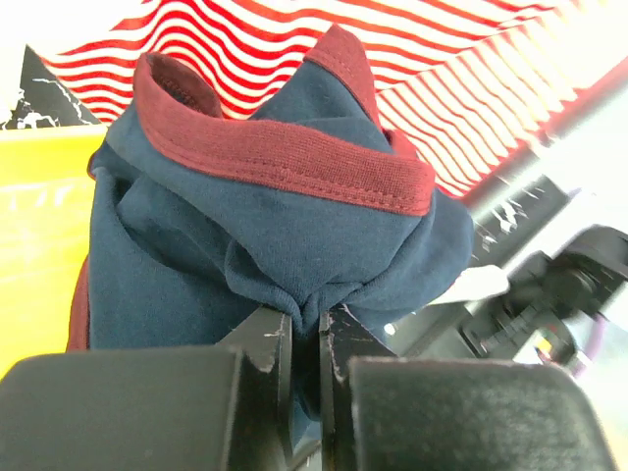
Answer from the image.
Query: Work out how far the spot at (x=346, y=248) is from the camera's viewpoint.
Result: Depth: 10.3cm.
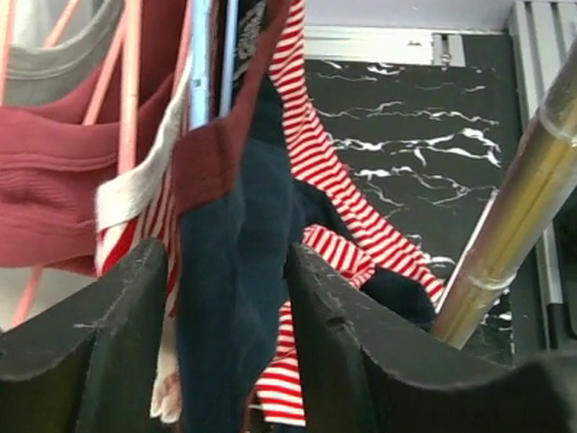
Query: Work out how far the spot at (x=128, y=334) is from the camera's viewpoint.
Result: Depth: 9.9cm.
